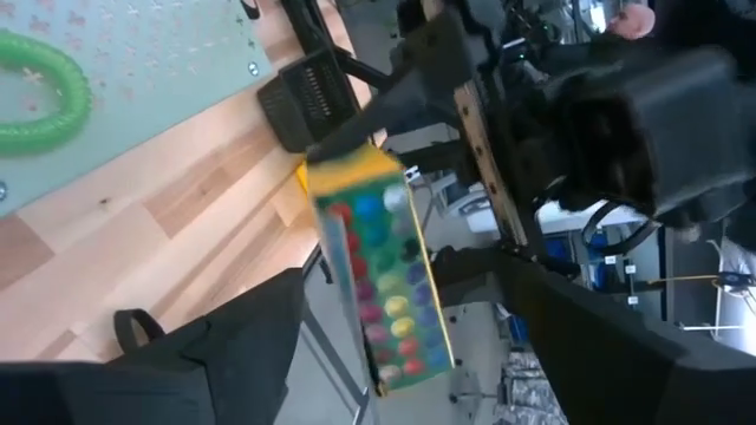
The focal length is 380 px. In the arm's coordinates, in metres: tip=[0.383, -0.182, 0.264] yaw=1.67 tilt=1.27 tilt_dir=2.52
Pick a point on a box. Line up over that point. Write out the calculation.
Box: at (378, 283)
Spot straight below the gripper: (398, 285)
Gap right in the image: about -0.002 m
Gap up in the image: about 0.000 m
Image right, in the arm's axes = (cos(yaw), sin(yaw)) = (cos(1.67), sin(1.67)) = (-0.099, 0.995)
Image up, in the arm's axes = (-sin(yaw), cos(yaw)) = (-0.995, -0.099)
Move = gap right * image right + gap up * image up = -0.002 * (-0.099, 0.995) + 0.000 * (-0.995, -0.099) = (0.000, -0.002) m
New position = tip + move = (0.383, -0.182) + (0.000, -0.002) = (0.383, -0.184) m
Length of the move = sqrt(0.000^2 + (-0.002)^2) = 0.002 m
Lined up to begin with (within 0.02 m)? 0.002 < 0.02, so yes
